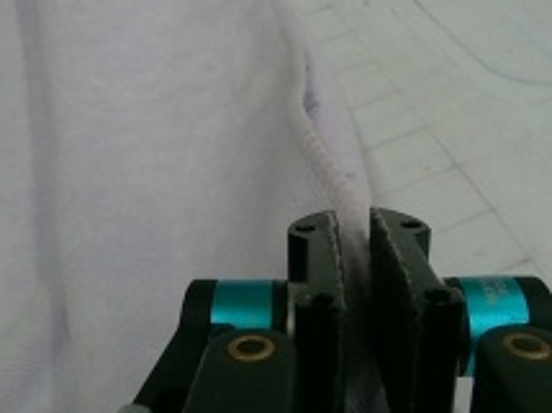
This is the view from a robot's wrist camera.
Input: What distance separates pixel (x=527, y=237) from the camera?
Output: The camera is 0.160 meters from pixel (x=527, y=237).
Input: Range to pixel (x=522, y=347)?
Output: Estimated at 0.070 meters.
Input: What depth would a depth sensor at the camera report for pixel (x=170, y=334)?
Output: I'd estimate 0.154 meters.
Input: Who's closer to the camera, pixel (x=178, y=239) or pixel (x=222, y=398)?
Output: The closer one is pixel (x=222, y=398).
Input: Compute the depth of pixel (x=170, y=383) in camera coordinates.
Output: Looks like 0.073 meters.
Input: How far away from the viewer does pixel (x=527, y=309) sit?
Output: Roughly 0.080 meters from the viewpoint.
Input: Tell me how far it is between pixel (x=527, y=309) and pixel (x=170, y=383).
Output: It's about 0.052 meters.
